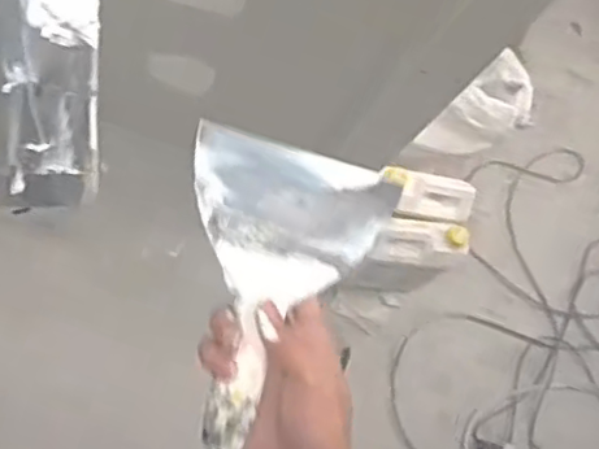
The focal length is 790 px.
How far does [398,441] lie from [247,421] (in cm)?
120.6

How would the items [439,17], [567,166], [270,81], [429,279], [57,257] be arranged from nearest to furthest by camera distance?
[439,17], [270,81], [57,257], [429,279], [567,166]

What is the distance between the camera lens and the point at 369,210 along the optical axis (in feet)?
1.833

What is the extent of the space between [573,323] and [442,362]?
29.8cm

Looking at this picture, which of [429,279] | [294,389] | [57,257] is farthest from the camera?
[429,279]

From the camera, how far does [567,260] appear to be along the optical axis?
188.9 centimetres

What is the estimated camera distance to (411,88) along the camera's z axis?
1239mm

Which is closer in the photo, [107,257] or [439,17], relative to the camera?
[439,17]

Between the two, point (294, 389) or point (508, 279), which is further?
point (508, 279)

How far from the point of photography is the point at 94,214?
1610 millimetres

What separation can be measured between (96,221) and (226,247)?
1.146m

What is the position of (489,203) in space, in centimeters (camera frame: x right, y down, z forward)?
(40.9, -4.9, 192.8)

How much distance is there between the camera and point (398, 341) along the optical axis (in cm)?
174.6

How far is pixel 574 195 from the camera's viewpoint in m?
1.946

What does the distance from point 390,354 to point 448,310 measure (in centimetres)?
15.5

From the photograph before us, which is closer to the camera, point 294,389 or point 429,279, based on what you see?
point 294,389

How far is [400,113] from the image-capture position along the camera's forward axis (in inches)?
50.44

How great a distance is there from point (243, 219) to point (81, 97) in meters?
0.141

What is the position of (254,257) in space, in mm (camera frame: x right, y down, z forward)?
(-34, 22, 534)

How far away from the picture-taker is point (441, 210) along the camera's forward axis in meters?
1.633

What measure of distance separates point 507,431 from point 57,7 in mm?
1498

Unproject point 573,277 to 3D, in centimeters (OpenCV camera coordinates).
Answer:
(57.1, 11.4, 188.4)

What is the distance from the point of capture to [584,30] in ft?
6.696
